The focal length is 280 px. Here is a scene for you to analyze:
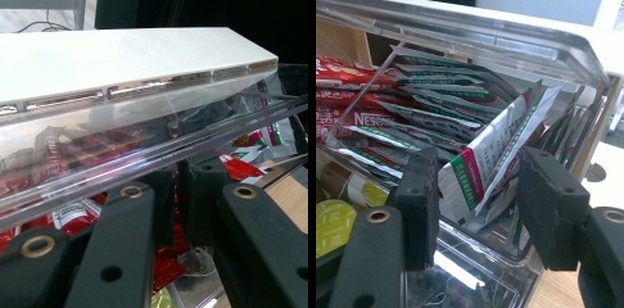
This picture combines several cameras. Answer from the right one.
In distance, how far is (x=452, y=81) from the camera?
170 mm

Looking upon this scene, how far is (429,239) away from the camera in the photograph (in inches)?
2.95

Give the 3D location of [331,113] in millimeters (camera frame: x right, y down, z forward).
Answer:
(-84, -24, 164)

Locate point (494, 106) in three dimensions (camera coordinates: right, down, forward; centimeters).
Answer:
(1.5, -2.9, 17.2)

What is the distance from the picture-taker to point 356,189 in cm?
28.2

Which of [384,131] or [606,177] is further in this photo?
[606,177]

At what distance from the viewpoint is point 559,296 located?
0.297m

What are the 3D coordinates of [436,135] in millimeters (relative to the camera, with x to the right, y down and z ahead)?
(-21, -12, 174)

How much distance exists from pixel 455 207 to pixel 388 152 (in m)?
0.053

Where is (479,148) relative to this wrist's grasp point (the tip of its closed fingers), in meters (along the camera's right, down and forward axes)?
(0.002, -0.010, 0.041)

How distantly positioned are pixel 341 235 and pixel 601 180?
1.195 feet

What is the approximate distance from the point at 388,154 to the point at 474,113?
5.9 cm

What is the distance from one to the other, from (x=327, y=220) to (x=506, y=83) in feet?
0.656

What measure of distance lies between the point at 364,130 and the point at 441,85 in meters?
0.055

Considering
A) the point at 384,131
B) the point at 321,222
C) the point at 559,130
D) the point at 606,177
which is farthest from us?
the point at 606,177

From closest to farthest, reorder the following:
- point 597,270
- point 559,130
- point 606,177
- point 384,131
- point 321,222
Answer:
point 597,270 → point 559,130 → point 384,131 → point 321,222 → point 606,177

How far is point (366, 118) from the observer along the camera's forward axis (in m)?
0.183

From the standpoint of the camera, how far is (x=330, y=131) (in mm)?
163

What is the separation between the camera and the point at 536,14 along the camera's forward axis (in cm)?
165.0

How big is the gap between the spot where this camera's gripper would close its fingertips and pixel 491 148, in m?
0.049

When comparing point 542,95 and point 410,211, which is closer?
point 410,211

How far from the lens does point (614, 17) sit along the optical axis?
1.989 metres

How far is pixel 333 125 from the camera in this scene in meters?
0.164

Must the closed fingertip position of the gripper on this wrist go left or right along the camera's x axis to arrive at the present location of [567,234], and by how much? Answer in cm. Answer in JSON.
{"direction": "right", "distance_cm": 2.2}

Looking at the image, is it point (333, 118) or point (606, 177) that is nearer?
point (333, 118)

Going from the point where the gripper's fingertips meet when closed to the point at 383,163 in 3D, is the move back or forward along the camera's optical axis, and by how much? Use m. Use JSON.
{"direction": "forward", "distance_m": 0.045}

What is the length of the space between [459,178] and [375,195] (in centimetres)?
14.6
